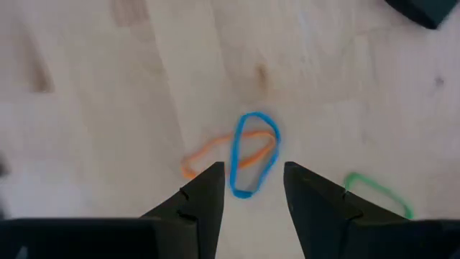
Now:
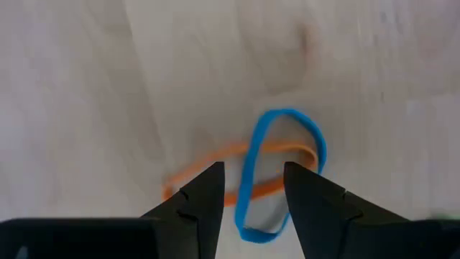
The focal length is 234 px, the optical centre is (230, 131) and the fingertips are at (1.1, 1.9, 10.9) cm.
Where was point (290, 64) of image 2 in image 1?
[255, 86]
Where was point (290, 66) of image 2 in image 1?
[255, 87]
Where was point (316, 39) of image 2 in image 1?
[268, 72]
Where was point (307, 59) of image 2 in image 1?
[265, 84]
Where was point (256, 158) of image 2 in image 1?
[239, 143]
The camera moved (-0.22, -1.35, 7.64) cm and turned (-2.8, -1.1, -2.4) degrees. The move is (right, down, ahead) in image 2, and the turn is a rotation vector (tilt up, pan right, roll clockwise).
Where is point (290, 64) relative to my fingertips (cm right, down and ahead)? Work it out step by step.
In image 1: (255, 86)
Lens distortion: small
Without the rotation = (255, 86) rotated by (2.8, 1.1, 2.4) degrees = (262, 75)
Shift in x = 262 - 290 = -28 px
Pixels from centre = 262 - 230 = 32 px
Depth = (focal length · move right - pixels from centre · move ahead) / shift = (234 · (-0.22) - 32 · 7.64) / (-28) = (-51.48 - 244.48) / (-28) = -295.96 / (-28) = 10.6 cm
Right of the camera = (x - centre x) · depth / focal length = (290 - 230) · 10.6 / 234 = 2.7 cm
Down from the camera = (y - centre y) · depth / focal length = (64 - 131) · 10.6 / 234 = -3.0 cm
From the fingertips = (right, down, depth) - fingertips = (2.7, -3.0, 10.6) - (1.1, 1.9, 10.9) = (1.6, -4.9, -0.3) cm
Between the fingers? no
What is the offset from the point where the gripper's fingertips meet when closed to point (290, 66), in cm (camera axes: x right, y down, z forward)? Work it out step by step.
In image 1: (255, 87)
Lens distortion: small
Without the rotation = (255, 87) rotated by (2.8, 1.1, 2.4) degrees = (262, 76)
Shift in x = 262 - 290 = -28 px
Pixels from centre = 262 - 230 = 32 px
Depth = (focal length · move right - pixels from centre · move ahead) / shift = (234 · (-0.22) - 32 · 7.64) / (-28) = (-51.48 - 244.48) / (-28) = -295.96 / (-28) = 10.6 cm
Right of the camera = (x - centre x) · depth / focal length = (290 - 230) · 10.6 / 234 = 2.7 cm
Down from the camera = (y - centre y) · depth / focal length = (66 - 131) · 10.6 / 234 = -2.9 cm
From the fingertips = (right, down, depth) - fingertips = (2.7, -2.9, 10.6) - (1.1, 1.9, 10.9) = (1.6, -4.8, -0.3) cm
Between the fingers? no
